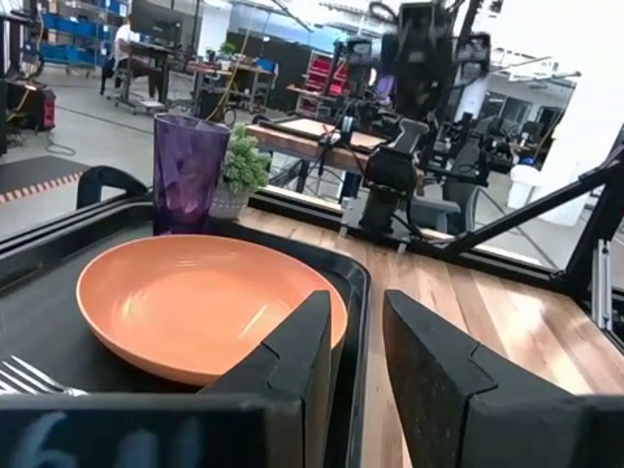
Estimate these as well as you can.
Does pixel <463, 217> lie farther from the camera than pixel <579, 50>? no
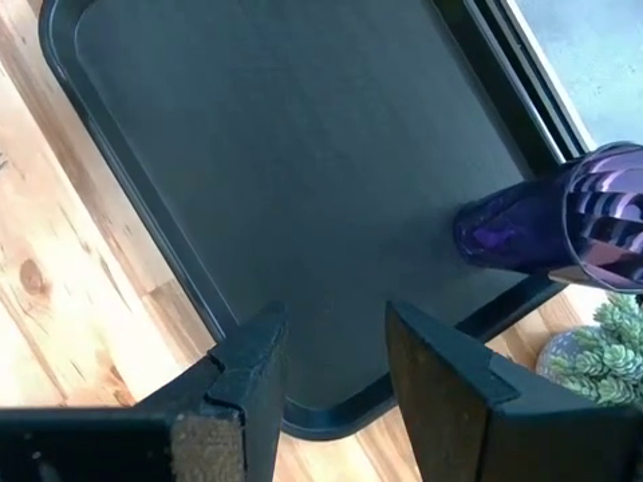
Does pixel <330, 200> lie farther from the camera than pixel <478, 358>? yes
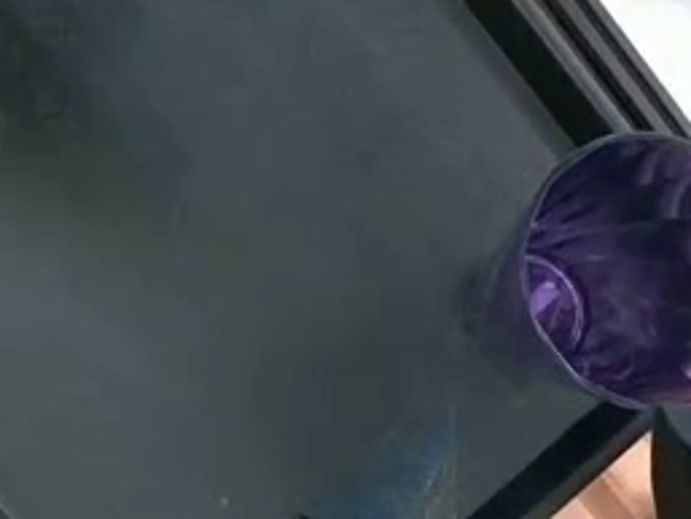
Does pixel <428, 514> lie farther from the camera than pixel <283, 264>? no
